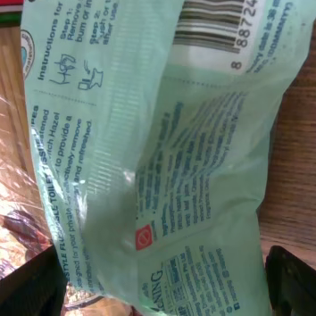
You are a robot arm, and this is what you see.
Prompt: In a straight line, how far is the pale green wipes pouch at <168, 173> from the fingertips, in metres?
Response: 0.039 metres, roughly.

